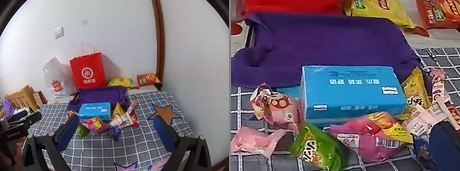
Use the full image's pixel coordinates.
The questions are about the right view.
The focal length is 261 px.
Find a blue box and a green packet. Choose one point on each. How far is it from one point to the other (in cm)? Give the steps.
Blue box: pixel (349, 93), depth ≈ 37.4 cm
Green packet: pixel (319, 150), depth ≈ 30.7 cm
Offset across the image ≈ 7.5 cm
Depth offset = 37.4 − 30.7 = 6.7 cm
Distance = √(offset across the image² + depth offset²) = √(7.5² + 6.7²) = 10.1 cm
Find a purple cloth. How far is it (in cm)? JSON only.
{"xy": [321, 43], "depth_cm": 56.4}
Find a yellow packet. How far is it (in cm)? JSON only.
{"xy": [416, 91], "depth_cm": 41.1}
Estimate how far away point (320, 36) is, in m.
0.583
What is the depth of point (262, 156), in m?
0.329
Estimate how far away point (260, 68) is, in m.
0.424
